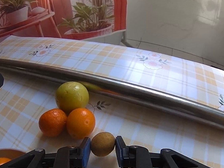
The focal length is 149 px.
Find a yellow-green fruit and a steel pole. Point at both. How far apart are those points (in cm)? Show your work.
Yellow-green fruit: at (72, 97), depth ≈ 18.8 cm
Steel pole: at (129, 88), depth ≈ 19.8 cm
Difference across the image ≈ 7.7 cm
Depth difference = 19.8 − 18.8 = 1.0 cm
Total distance = √(difference across the image² + depth difference²) = √(7.7² + 1.0²) = 7.8 cm
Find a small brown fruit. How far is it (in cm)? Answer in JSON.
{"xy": [102, 144], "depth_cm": 12.7}
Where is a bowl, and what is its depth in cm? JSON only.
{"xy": [0, 154], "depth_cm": 15.2}
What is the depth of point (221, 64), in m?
0.976
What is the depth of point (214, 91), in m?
0.215
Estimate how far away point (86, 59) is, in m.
0.296
